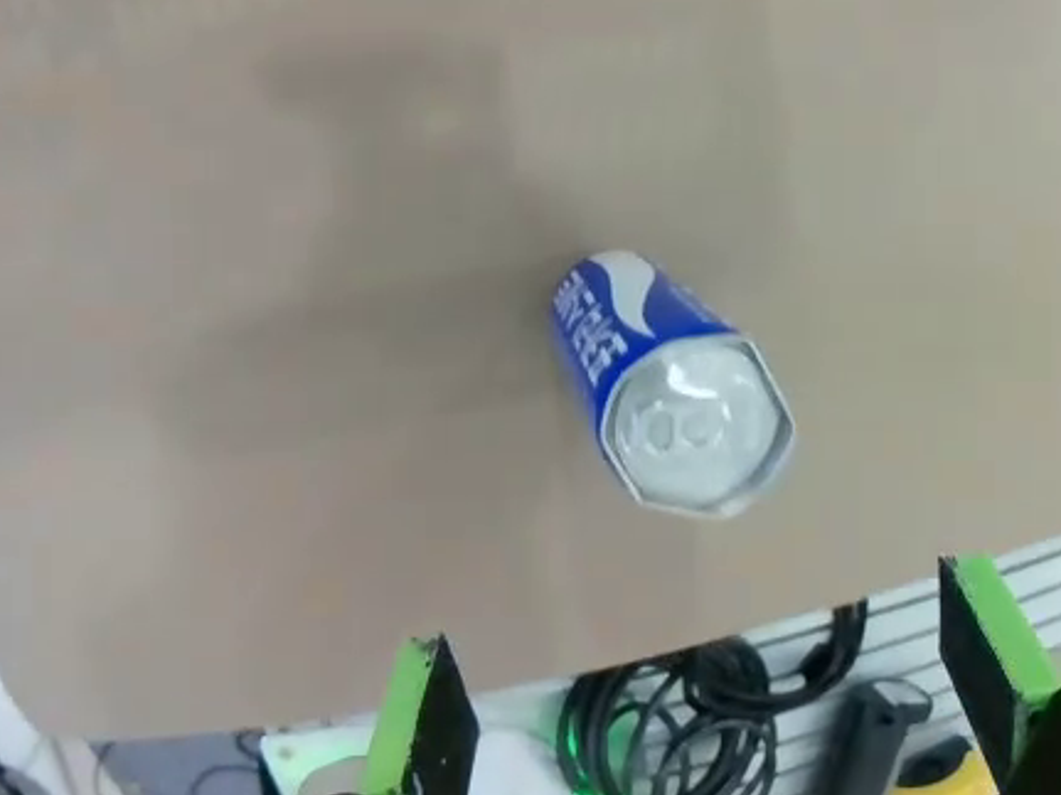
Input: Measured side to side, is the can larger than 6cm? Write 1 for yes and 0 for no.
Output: 0
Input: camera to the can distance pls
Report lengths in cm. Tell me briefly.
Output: Close to 22.5cm.
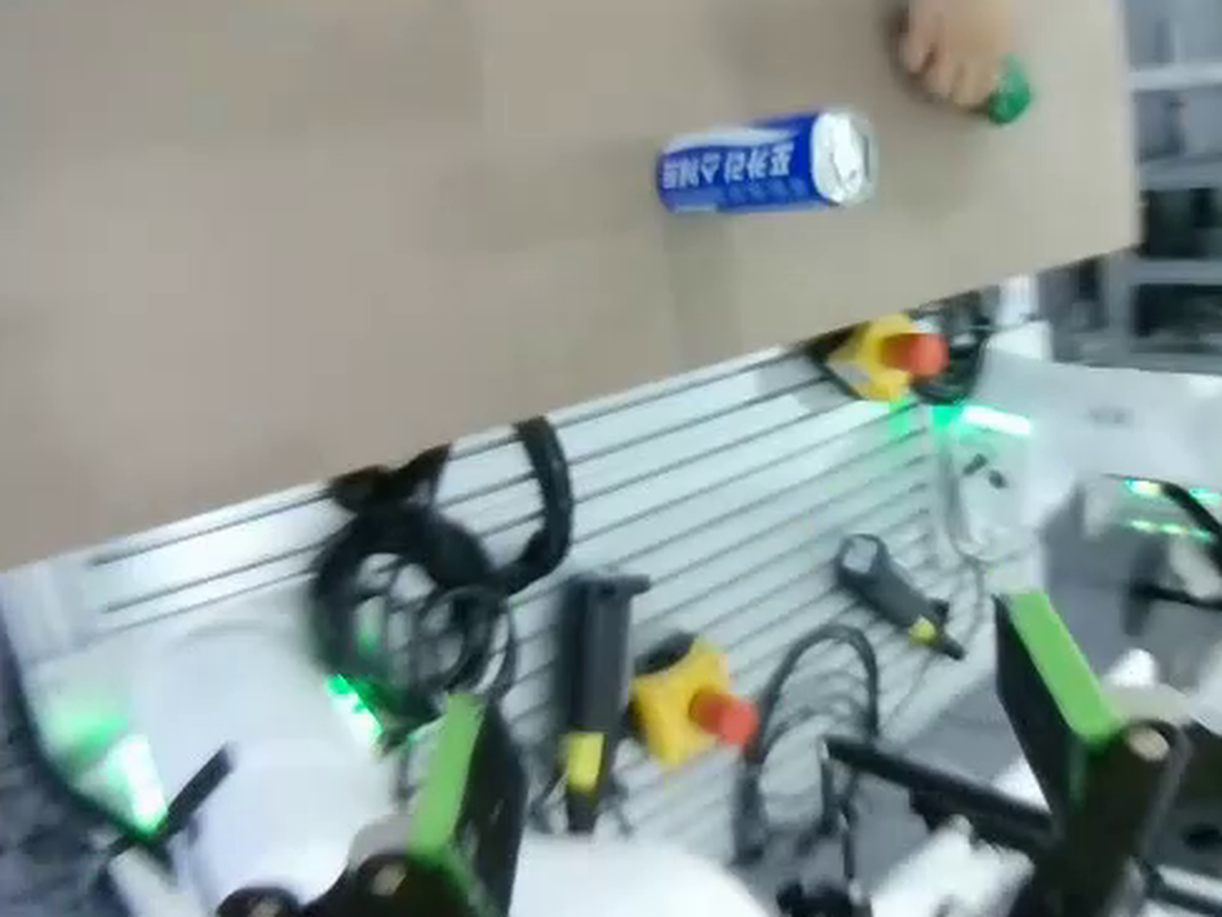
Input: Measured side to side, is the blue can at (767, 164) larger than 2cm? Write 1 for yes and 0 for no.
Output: 1
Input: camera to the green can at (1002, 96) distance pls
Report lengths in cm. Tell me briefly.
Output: Close to 70.5cm.
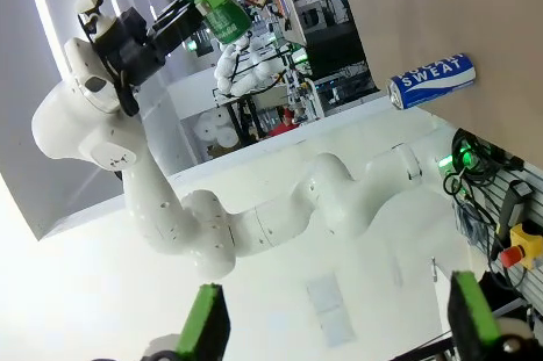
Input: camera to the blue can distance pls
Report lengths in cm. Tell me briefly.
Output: Close to 59.9cm.
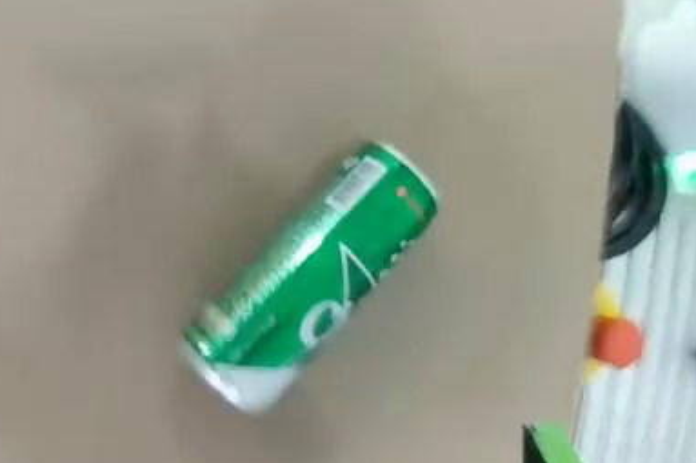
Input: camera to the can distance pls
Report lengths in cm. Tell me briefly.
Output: Close to 28.7cm.
